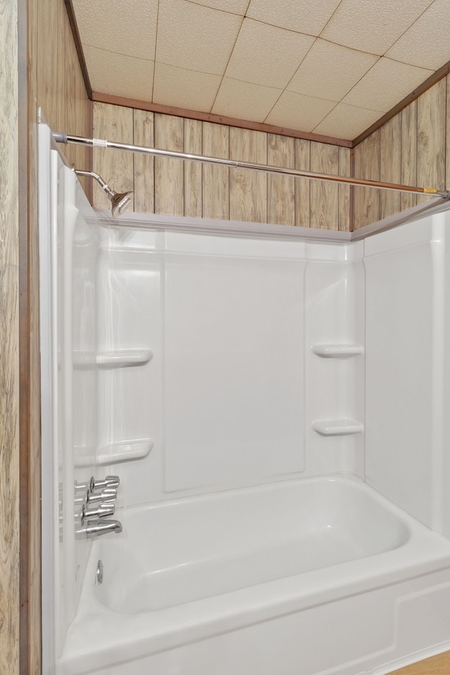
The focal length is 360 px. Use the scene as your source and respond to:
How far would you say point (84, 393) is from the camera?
115 cm

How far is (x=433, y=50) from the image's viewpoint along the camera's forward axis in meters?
1.43

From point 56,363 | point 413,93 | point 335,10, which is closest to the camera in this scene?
point 56,363

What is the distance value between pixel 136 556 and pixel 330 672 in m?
0.84

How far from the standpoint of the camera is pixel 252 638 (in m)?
1.06

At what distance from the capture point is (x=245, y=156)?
1925mm

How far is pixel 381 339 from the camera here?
68.5 inches

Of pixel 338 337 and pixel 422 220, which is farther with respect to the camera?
pixel 338 337

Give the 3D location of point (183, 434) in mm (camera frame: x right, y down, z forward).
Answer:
(-199, 464, 1714)

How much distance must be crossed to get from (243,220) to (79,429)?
4.41 feet

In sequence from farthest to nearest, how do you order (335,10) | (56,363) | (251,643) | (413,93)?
1. (413,93)
2. (335,10)
3. (251,643)
4. (56,363)

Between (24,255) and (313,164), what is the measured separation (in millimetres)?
1773

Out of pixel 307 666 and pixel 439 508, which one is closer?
pixel 307 666

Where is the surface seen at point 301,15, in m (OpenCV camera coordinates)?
(0.27, -1.15, 1.28)

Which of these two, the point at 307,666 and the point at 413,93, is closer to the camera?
the point at 307,666

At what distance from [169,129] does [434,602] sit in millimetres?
2296

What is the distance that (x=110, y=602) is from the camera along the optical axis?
1331 mm

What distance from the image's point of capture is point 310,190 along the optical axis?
2047 millimetres

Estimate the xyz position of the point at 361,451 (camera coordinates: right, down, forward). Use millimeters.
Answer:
(721, 599, 1897)

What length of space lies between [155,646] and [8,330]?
906 millimetres

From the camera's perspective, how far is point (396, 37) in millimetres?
1373

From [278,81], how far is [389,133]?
67 centimetres

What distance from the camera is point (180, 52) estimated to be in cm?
144
